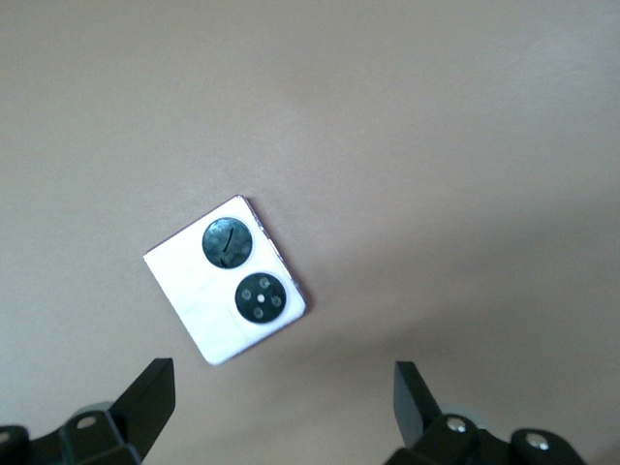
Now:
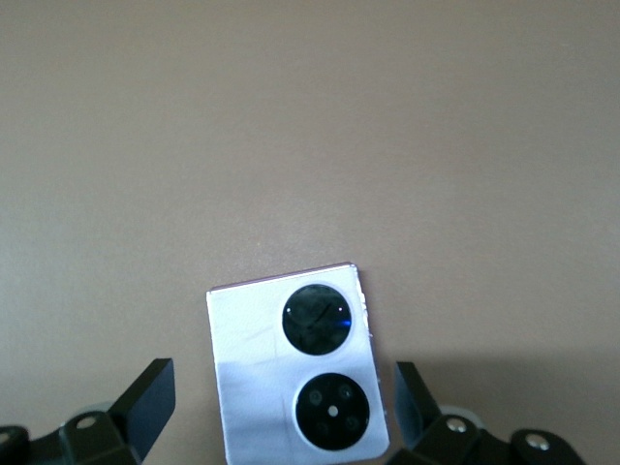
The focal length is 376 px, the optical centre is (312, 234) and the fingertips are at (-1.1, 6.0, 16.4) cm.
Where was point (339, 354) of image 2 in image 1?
[251, 260]
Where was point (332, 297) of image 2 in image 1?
[232, 224]
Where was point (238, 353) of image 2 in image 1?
[183, 287]
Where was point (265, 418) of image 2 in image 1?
[219, 321]
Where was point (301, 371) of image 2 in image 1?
[230, 282]
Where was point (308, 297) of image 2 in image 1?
[216, 230]
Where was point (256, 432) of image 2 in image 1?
[216, 332]
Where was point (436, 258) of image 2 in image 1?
[300, 168]
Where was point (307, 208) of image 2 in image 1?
[195, 166]
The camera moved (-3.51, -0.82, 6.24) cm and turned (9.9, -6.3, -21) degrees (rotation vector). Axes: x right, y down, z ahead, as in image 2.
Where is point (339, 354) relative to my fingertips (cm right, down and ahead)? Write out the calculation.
Same point in image 1: (251, 260)
Lens distortion: small
Corrected for the turn = (251, 260) rotated by (-9.9, 6.3, 21) degrees = (274, 308)
Shift in x = 274 - 339 = -65 px
Pixels from centre = 274 - 312 = -38 px
Depth = (focal length * move right - pixels from centre * move ahead) / shift = (376 * (-3.51) - (-38) * 6.24) / (-65) = (-1319.76 - (-237.12)) / (-65) = -1082.64 / (-65) = 16.7 cm
Right of the camera = (x - centre x) * depth / focal length = (339 - 312) * 16.7 / 376 = 1.2 cm
Down from the camera = (y - centre y) * depth / focal length = (354 - 234) * 16.7 / 376 = 5.3 cm
From the fingertips = (right, down, depth) - fingertips = (1.2, 5.3, 16.7) - (-1.1, 6.0, 16.4) = (2.3, -0.7, 0.3) cm
Between the fingers? maybe
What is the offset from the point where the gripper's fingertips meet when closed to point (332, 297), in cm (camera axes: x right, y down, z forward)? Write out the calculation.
Same point in image 1: (232, 224)
Lens distortion: small
Corrected for the turn = (232, 224) rotated by (-9.9, 6.3, 21) degrees = (270, 267)
Shift in x = 270 - 332 = -62 px
Pixels from centre = 270 - 312 = -42 px
Depth = (focal length * move right - pixels from centre * move ahead) / shift = (376 * (-3.51) - (-42) * 6.24) / (-62) = (-1319.76 - (-262.08)) / (-62) = -1057.68 / (-62) = 17.1 cm
Right of the camera = (x - centre x) * depth / focal length = (332 - 312) * 17.1 / 376 = 0.9 cm
Down from the camera = (y - centre y) * depth / focal length = (297 - 234) * 17.1 / 376 = 2.9 cm
From the fingertips = (right, down, depth) - fingertips = (0.9, 2.9, 17.1) - (-1.1, 6.0, 16.4) = (2.0, -3.1, 0.7) cm
Between the fingers? no
